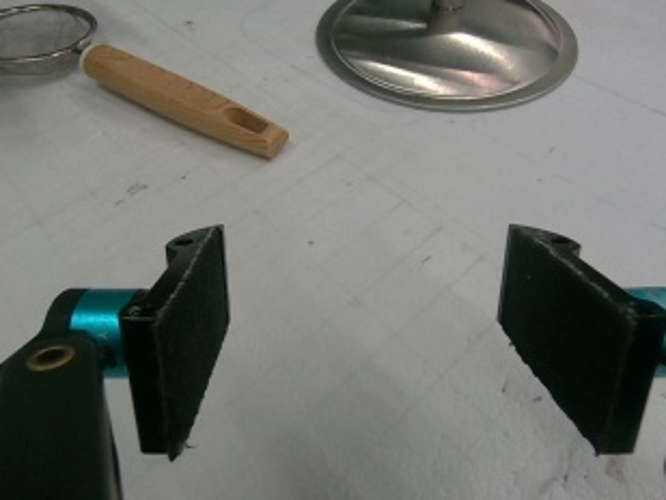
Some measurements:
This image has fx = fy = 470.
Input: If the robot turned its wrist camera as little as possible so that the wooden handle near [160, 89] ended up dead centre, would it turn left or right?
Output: Left
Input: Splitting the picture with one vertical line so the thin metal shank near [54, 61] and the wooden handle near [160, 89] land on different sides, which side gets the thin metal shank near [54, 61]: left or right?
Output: Left
